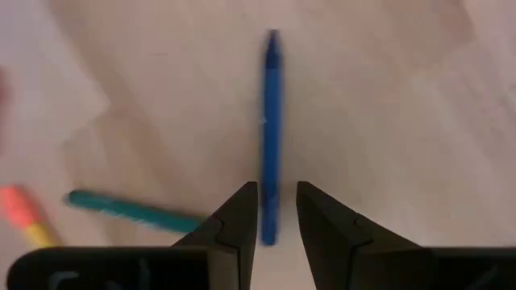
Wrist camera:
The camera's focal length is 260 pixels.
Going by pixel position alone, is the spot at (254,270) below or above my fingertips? Below.
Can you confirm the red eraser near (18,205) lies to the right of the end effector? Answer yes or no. No.
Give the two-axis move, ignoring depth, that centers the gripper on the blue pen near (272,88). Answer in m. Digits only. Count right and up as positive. -0.004, +0.041
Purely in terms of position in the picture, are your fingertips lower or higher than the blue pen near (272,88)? Lower.
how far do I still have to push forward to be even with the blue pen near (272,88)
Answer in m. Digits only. 0.008
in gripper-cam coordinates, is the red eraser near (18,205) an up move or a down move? down
